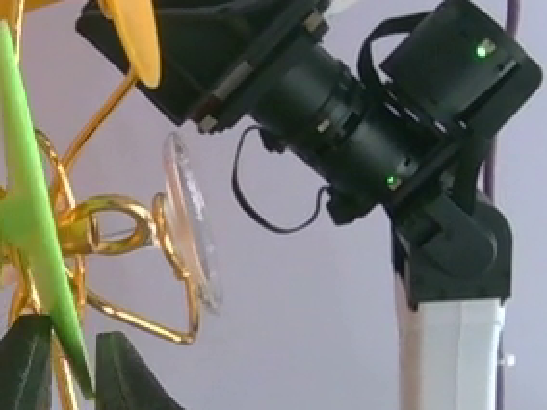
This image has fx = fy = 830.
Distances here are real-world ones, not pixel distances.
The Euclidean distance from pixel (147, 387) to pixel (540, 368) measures 886 millimeters.
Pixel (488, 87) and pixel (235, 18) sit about 150 millimeters from each other.
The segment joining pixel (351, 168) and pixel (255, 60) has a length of 93 millimeters.
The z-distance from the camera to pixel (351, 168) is 509 millimeters.
